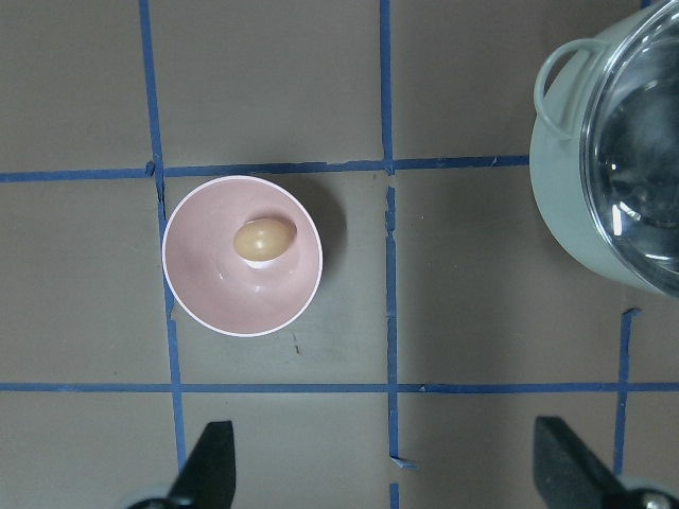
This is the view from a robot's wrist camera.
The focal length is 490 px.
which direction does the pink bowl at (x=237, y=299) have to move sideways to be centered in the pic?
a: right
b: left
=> a
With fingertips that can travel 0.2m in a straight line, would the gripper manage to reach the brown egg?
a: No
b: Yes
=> a
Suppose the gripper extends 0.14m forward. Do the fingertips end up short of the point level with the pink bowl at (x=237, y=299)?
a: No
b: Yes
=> b
